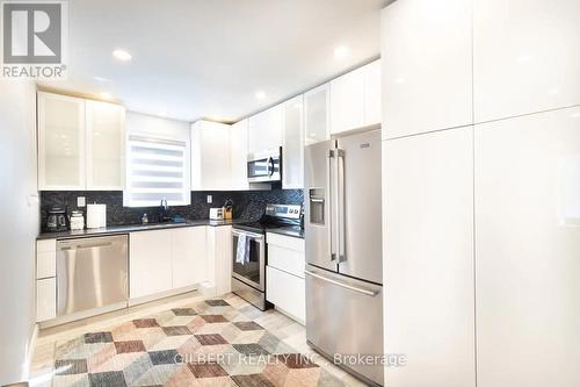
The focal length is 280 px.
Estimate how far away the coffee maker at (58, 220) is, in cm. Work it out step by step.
Edges: (57, 206), (57, 231)
Actual size ≈ 28.8 cm
Size in pixels = 231 - 206 = 25 px
Depth = focal length · actual size / size in pixels = 280 · 28.8 / 25 = 322.6 cm
